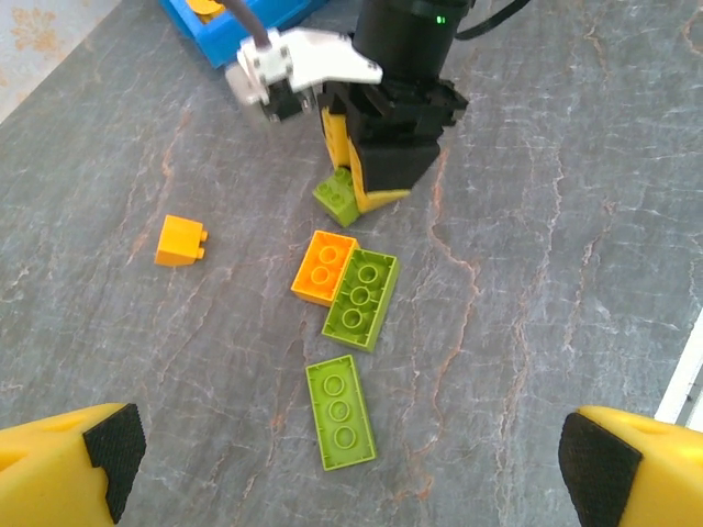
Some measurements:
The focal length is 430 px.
Out of the orange cube located at (181, 243) and the loose orange brick located at (324, 267), the one positioned closer to the gripper's fingertips is the loose orange brick.
To place the orange cube located at (181, 243) at the thicker green brick located at (361, 300), the robot would have to move it horizontally to the right in the image.
